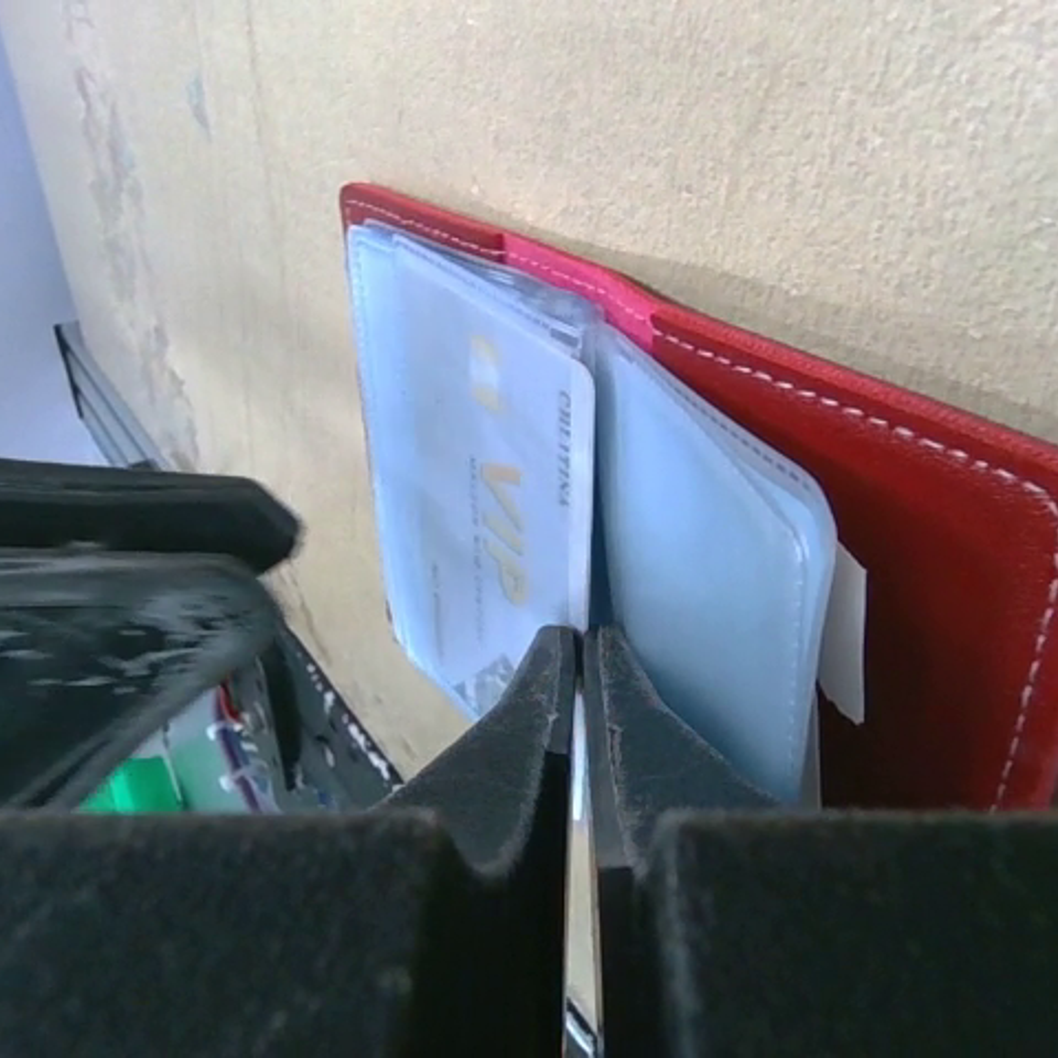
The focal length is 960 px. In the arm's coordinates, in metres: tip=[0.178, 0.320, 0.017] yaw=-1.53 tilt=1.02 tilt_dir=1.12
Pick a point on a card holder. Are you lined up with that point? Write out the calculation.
Card holder: at (979, 516)
Going straight down, the gripper lands at: (631, 623)
Error right in the image ≈ 0.058 m
Error up in the image ≈ 0.044 m
Image right, in the arm's axes = (cos(yaw), sin(yaw)) = (cos(-1.53), sin(-1.53)) = (0.041, -0.999)
Image up, in the arm's axes = (-sin(yaw), cos(yaw)) = (0.999, 0.041)
Move = error right × image right + error up × image up = 0.058 × (0.041, -0.999) + 0.044 × (0.999, 0.041) = (0.046, -0.056) m
Goal = tip + move = (0.178, 0.320) + (0.046, -0.056) = (0.224, 0.264) m
Distance to move = √(0.046² + (-0.056)²) = 0.072 m
Lined up (within 0.02 m)? 0.072 ≥ 0.02, so no
